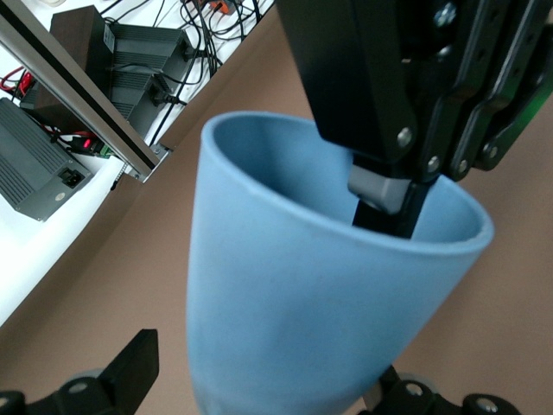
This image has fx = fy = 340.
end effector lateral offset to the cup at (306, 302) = right: 1.7 cm
